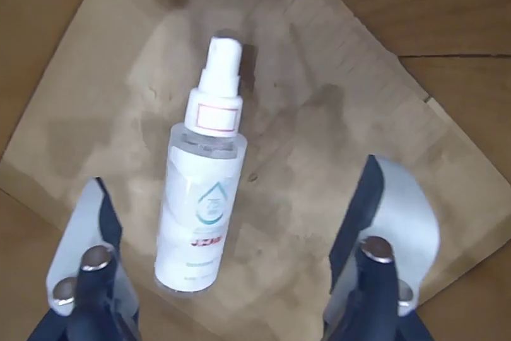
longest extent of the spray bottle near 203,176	0.123 m
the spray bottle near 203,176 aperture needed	0.034 m
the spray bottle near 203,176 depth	0.134 m
